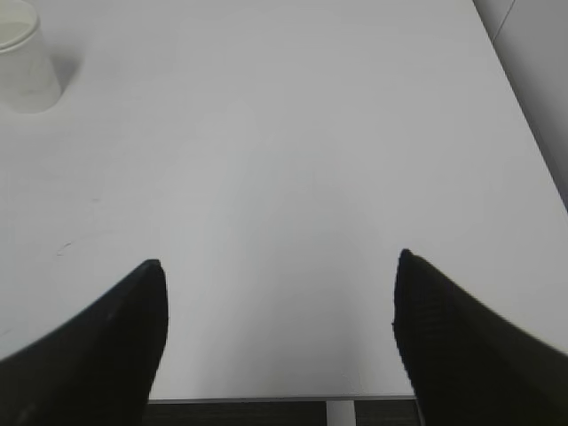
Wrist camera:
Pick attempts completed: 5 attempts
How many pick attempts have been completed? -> 5 attempts
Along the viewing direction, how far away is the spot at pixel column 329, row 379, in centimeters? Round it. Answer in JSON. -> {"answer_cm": 33}
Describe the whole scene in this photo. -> A mostly bare, smooth white surface fills the view, with part of a white cup-like object at the top left. Two dark gripper fingers reach in from the bottom corners. A dark strip runs along the bottom edge, and a grey area shows at the top right.
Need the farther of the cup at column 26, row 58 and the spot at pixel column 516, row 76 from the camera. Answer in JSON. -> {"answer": "spot at pixel column 516, row 76"}
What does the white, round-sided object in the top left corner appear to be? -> A white cup
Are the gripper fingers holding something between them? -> No, there is nothing between the gripper fingers.
